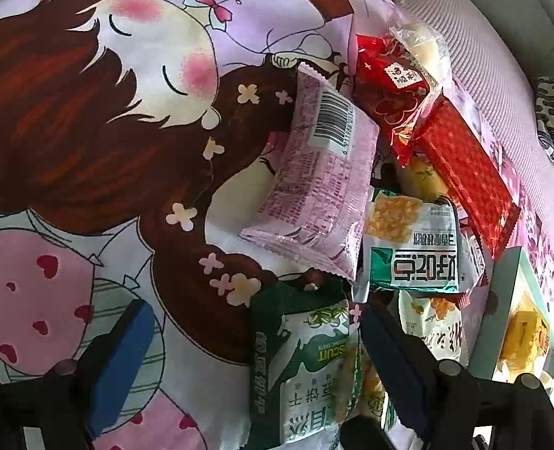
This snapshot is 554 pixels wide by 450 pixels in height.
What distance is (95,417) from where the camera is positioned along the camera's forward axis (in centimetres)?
6.0

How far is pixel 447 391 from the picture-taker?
0.215ft

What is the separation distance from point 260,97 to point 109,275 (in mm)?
121

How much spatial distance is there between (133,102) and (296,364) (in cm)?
13.7

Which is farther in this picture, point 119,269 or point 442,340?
point 442,340

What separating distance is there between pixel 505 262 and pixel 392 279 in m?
0.195

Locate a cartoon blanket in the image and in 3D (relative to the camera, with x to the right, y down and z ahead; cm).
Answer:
[51, 125], at (-9.8, -4.4, 10.7)

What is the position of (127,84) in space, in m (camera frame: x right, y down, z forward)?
(-0.071, -0.067, 0.127)

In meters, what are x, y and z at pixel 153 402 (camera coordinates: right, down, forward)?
(-0.051, 0.076, 0.111)

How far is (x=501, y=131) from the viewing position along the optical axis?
373 mm

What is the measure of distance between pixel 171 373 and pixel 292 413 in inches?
2.14

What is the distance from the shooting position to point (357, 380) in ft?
0.408

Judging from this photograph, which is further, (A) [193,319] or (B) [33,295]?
(A) [193,319]

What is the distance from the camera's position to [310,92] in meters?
0.157

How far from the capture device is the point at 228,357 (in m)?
0.132

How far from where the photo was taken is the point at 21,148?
9.8 cm

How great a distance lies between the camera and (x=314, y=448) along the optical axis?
0.143m

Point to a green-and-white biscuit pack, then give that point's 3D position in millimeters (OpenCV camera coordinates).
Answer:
(301, 371), at (11, 61, 121)

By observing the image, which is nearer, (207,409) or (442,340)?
(207,409)
